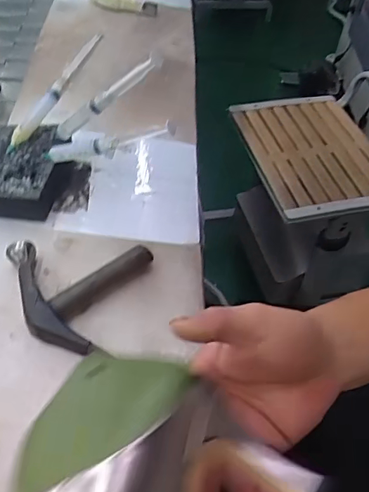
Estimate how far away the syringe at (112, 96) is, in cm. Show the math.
Endpoints: (56, 137), (160, 55)
True span ≈ 13.7 cm
Span in the image = √((160 - 56)² + (137 - 55)²) = 132 px
Focal length ≈ 480 px
Depth = focal length × true span / span in the image = 480 × 13.7 / 132 = 49.8 cm
